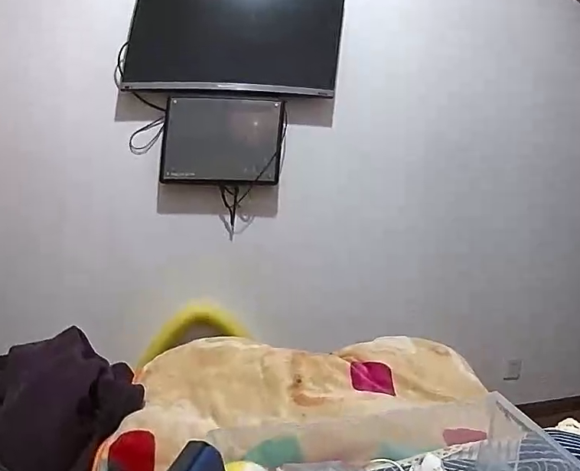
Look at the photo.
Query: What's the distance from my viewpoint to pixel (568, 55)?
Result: Approximately 1.77 m
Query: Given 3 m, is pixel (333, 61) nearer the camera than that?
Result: Yes
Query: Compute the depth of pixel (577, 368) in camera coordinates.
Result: Approximately 1.88 m
